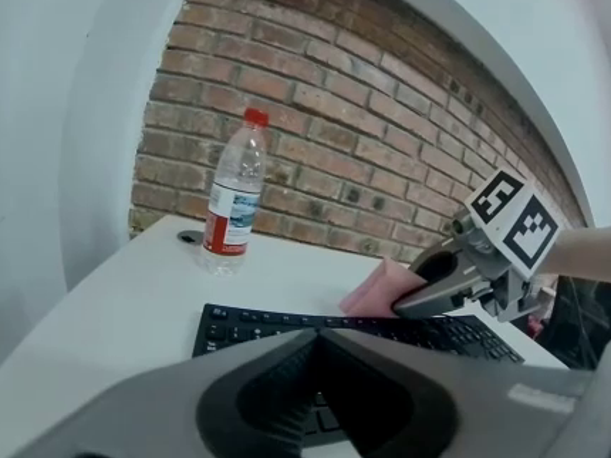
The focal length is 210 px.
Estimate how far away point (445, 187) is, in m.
0.589
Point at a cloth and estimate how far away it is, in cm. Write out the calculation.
Position in the image: (370, 289)
Edge pixels: (359, 316), (407, 268)
Apparent size = sqrt((407 - 359)^2 + (316 - 268)^2) = 68 px
True size ≈ 7.8 cm
Distance from the camera = focal length * true size / apparent size = 210 * 7.8 / 68 = 24.1 cm
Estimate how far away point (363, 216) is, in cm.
54.9
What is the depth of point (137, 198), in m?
0.400
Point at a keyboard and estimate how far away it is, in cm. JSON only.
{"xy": [276, 326], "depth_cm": 19.1}
